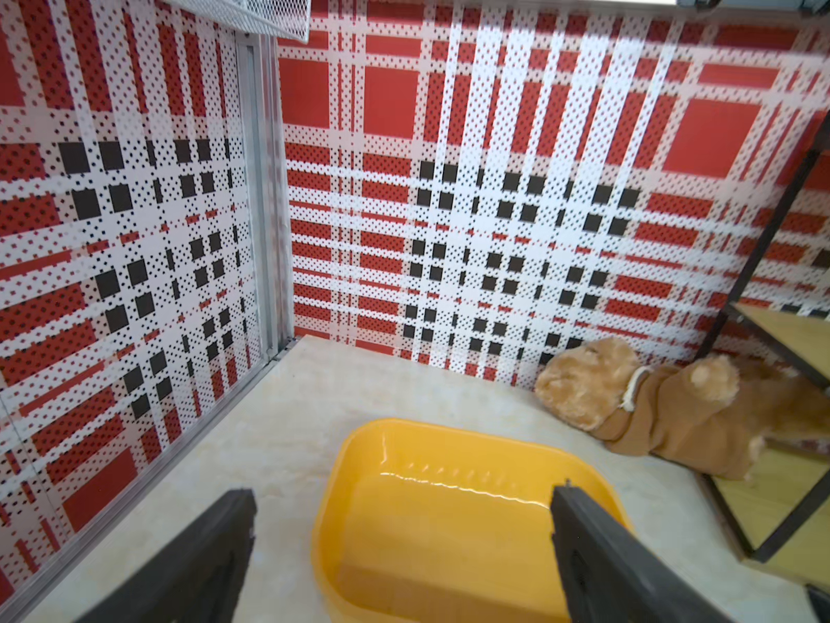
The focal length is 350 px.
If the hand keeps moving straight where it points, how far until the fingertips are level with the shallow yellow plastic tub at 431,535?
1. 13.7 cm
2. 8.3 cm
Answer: 1
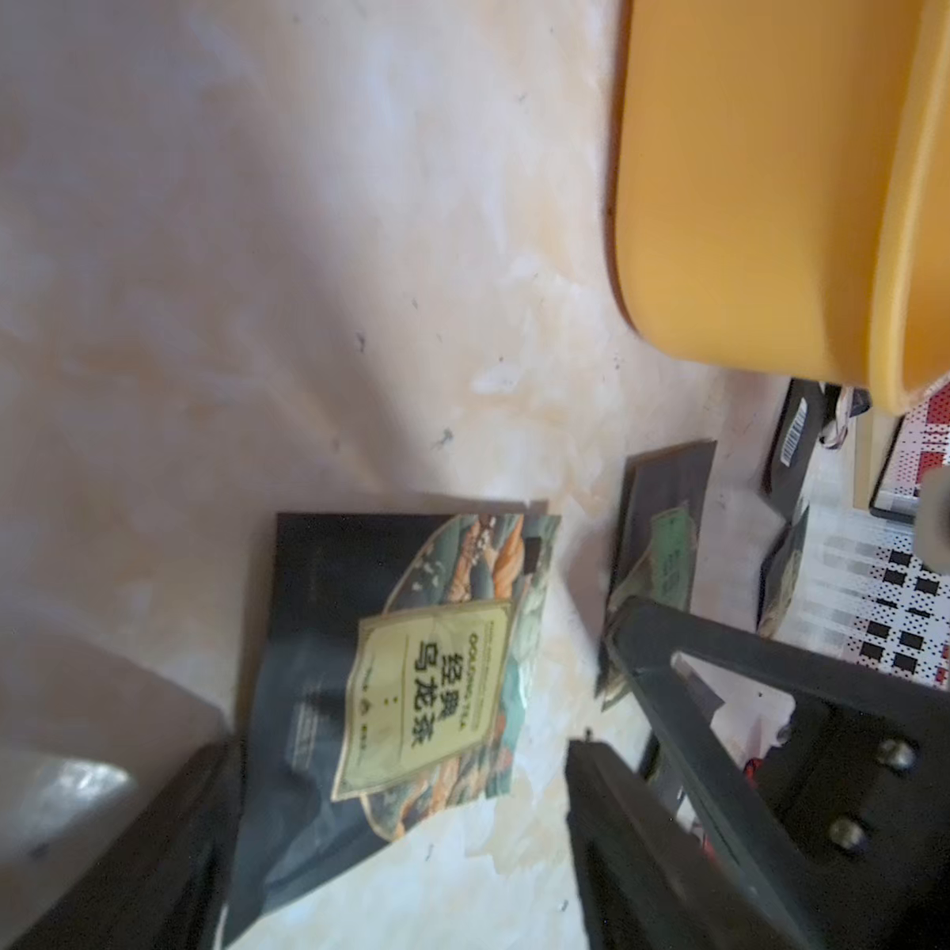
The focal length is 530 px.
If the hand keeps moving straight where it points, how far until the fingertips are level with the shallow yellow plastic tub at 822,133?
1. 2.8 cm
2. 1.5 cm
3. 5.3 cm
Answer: 3
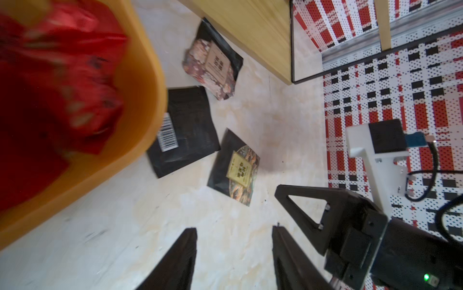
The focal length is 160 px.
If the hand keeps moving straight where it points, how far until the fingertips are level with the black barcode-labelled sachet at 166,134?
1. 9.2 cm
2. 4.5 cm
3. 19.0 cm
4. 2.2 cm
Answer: 1
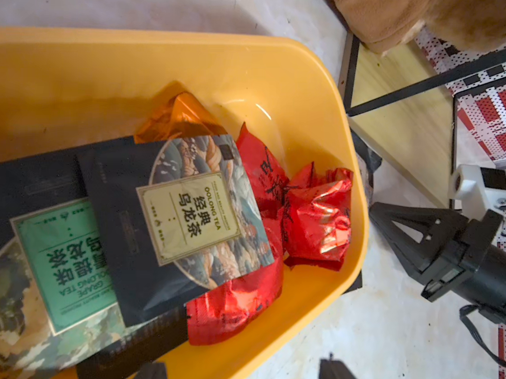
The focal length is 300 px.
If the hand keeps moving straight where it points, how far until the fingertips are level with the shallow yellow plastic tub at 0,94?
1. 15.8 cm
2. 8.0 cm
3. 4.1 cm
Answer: 2
